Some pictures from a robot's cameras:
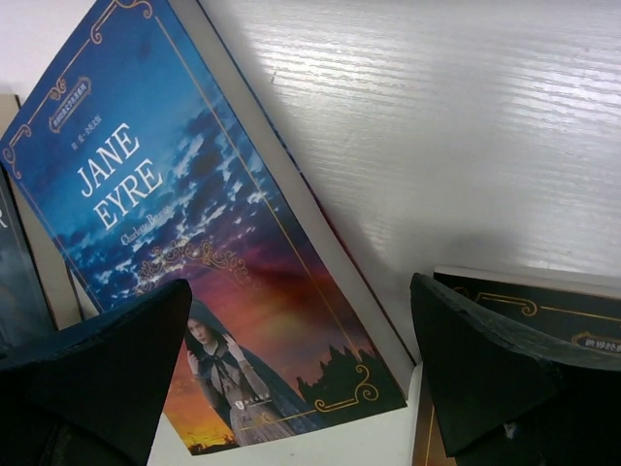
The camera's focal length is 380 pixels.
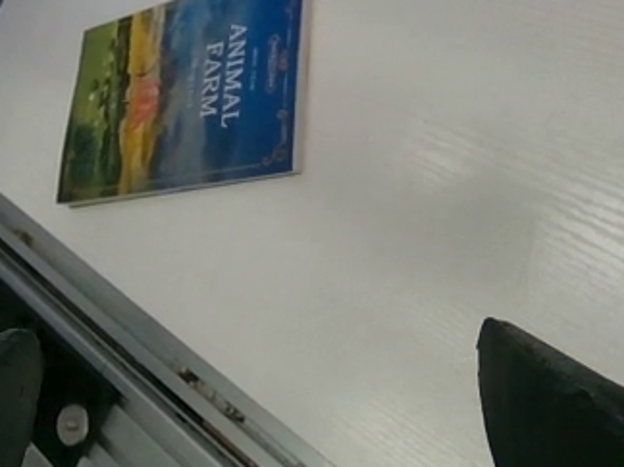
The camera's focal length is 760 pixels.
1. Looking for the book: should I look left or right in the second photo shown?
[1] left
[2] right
1
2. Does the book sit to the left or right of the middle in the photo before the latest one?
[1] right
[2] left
2
